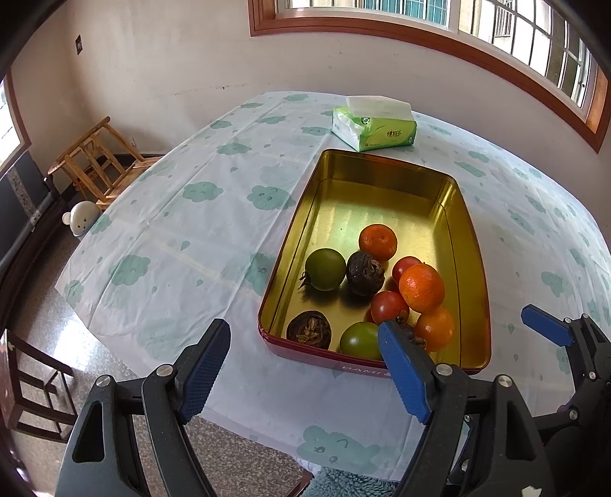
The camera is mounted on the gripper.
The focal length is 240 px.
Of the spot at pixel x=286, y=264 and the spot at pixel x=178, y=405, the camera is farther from the spot at pixel x=286, y=264.
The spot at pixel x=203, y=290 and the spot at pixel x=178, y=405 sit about 0.170 m from each other.
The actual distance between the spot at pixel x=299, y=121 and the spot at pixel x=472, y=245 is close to 0.416 m.
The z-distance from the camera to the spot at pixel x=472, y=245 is 0.188 m.
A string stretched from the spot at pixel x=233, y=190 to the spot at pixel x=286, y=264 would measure 0.167 m.
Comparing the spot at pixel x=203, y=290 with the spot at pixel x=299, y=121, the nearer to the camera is the spot at pixel x=203, y=290.
